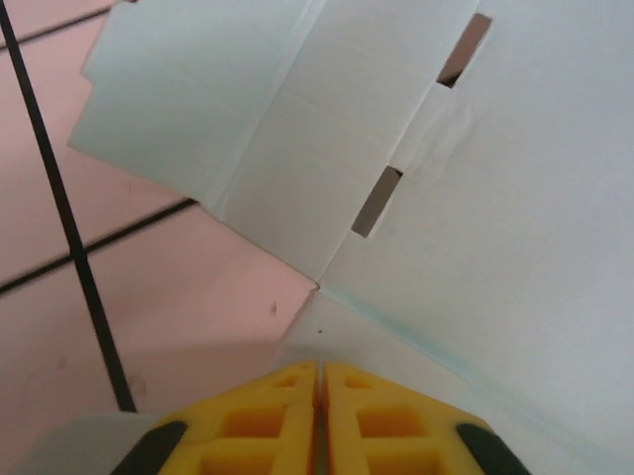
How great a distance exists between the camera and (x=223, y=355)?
103mm

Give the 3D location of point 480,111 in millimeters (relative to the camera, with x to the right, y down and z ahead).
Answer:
(44, -34, 103)

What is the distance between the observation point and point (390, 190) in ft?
0.357

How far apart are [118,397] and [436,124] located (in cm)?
11.1

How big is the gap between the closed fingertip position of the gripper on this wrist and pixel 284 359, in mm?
13

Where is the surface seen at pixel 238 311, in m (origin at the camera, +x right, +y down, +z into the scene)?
(-0.021, 0.020, 0.108)

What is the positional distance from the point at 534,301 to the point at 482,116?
0.162ft

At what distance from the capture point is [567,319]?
0.096 meters

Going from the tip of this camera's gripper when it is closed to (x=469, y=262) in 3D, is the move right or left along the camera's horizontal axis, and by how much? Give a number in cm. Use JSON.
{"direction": "right", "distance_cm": 3.9}

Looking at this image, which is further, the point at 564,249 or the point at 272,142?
the point at 272,142

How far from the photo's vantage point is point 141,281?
0.369 ft

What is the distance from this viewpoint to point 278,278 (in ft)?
0.365

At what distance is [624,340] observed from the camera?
0.093m

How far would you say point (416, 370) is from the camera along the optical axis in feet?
0.322

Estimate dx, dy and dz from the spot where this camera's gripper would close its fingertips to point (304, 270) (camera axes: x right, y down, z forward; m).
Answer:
(-0.004, -0.025, 0.018)

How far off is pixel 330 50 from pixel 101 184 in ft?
0.273

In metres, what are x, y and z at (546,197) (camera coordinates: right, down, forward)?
(0.059, -0.011, 0.099)

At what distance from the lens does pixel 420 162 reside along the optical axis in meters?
0.107

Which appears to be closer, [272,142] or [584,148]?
[584,148]

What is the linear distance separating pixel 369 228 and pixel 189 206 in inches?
2.19

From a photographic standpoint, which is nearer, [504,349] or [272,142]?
[504,349]

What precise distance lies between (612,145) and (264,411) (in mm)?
101

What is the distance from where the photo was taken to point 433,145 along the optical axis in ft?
0.349

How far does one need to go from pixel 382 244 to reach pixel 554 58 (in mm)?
63

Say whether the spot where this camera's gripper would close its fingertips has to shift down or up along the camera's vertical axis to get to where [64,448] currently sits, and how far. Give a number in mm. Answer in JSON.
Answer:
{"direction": "down", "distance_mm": 18}
